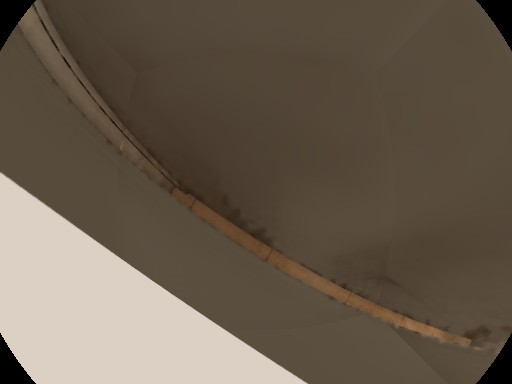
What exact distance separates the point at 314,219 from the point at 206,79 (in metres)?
0.291

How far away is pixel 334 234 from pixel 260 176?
0.191m

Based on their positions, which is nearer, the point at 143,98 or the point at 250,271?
the point at 250,271

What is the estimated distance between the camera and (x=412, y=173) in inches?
4.09

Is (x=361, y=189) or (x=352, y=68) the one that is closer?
(x=352, y=68)

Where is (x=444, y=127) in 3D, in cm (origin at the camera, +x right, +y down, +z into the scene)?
(11.7, -4.0, 5.8)

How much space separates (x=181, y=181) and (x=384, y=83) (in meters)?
1.268

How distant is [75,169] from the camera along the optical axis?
0.78 inches

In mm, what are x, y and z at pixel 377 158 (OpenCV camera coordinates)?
(101, -28, 121)

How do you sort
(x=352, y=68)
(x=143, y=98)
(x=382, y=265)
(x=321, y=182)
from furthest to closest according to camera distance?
1. (x=382, y=265)
2. (x=143, y=98)
3. (x=321, y=182)
4. (x=352, y=68)

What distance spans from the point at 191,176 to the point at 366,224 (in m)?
0.684

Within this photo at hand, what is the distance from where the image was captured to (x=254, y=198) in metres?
0.440

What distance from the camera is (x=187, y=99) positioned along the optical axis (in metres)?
0.210

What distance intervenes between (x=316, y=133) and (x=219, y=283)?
0.481ft

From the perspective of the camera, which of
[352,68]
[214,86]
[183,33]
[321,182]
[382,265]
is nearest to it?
[352,68]

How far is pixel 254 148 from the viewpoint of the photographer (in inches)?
9.08

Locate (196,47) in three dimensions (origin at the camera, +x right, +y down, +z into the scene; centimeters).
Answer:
(-5.6, -13.5, 11.9)

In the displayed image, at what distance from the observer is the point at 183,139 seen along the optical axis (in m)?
0.368

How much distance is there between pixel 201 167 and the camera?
48.8cm

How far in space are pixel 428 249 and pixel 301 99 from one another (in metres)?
0.261

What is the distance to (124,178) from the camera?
0.064 meters

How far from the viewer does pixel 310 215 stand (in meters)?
0.317

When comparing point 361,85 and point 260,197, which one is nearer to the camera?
point 361,85
